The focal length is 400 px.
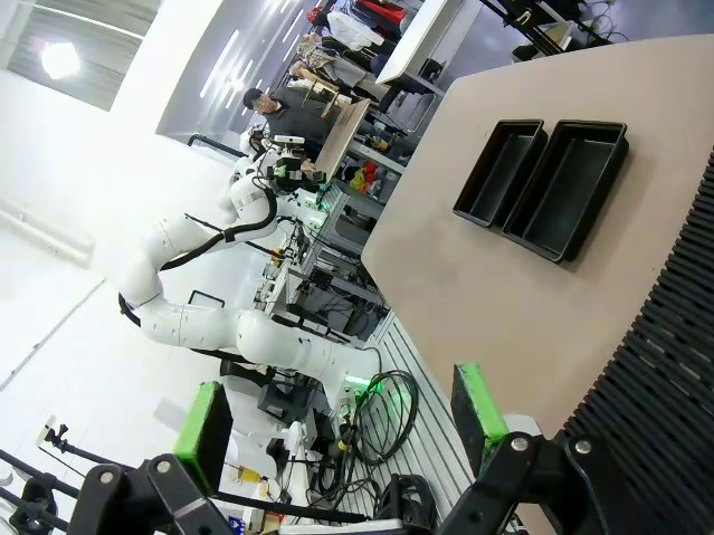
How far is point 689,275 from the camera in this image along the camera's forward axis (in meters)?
0.258

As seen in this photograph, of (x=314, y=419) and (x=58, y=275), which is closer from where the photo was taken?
(x=314, y=419)

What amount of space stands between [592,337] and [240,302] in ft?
7.930

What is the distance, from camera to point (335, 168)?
2429 mm

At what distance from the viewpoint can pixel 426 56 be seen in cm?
183.6

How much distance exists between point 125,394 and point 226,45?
13.523ft

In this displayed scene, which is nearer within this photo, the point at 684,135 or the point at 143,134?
the point at 684,135

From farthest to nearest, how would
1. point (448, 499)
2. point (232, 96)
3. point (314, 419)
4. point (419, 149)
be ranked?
point (232, 96) > point (314, 419) > point (419, 149) > point (448, 499)

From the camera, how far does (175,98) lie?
3842 mm

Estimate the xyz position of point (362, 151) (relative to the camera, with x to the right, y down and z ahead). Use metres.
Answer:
(0.036, -0.747, 2.531)

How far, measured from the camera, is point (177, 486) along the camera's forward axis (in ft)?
0.248

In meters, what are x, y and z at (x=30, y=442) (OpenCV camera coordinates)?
(-2.223, 1.177, 1.914)

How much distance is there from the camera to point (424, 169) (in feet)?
3.233

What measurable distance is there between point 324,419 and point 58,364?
2805 mm

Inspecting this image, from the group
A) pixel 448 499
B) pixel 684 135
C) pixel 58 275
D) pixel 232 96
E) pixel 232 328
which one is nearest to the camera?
pixel 684 135

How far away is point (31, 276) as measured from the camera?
326.5cm

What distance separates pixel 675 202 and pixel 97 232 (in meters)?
4.761

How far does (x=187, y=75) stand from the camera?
3782 millimetres

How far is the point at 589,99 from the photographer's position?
492mm

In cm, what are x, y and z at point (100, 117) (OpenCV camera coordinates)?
(-274.2, -161.1, 351.4)

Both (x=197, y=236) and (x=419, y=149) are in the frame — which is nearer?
(x=197, y=236)

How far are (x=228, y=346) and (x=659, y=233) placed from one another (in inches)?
36.51

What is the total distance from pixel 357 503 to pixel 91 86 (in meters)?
4.579
